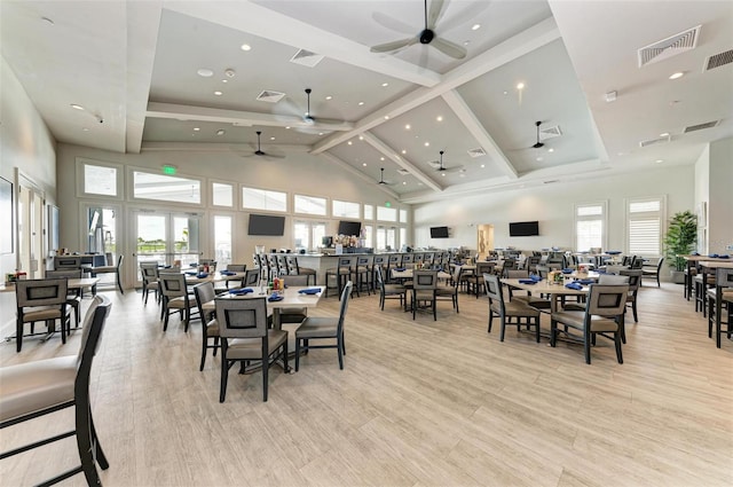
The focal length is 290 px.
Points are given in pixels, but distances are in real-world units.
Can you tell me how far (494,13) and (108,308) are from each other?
20.7ft

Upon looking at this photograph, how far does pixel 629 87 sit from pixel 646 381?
168 inches

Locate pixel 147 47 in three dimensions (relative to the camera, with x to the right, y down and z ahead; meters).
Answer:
(-2.84, -2.54, 3.77)

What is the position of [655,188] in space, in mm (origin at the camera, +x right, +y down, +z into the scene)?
(9590, -1823, 9641)

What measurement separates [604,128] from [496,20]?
10.8 ft

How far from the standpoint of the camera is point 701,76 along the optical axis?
4074 mm

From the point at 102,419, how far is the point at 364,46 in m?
5.83

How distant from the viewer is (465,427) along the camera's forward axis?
2084mm

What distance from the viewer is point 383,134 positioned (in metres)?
10.4

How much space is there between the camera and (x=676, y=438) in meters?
1.96

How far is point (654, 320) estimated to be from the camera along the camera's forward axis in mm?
4824

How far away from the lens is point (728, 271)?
3.63 meters

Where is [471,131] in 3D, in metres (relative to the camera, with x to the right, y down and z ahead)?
(3.16, -3.38, 8.76)

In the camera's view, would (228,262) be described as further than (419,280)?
Yes

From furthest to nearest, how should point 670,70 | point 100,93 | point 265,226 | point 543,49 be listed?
point 265,226
point 543,49
point 100,93
point 670,70

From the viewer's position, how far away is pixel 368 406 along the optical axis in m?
2.36

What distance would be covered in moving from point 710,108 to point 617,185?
604cm

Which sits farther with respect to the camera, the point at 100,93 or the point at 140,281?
the point at 140,281

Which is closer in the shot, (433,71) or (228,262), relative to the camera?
(433,71)

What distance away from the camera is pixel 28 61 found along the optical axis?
3877mm

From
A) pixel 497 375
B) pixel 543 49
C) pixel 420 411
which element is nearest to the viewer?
pixel 420 411

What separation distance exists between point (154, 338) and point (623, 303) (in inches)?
230

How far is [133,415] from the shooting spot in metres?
2.23
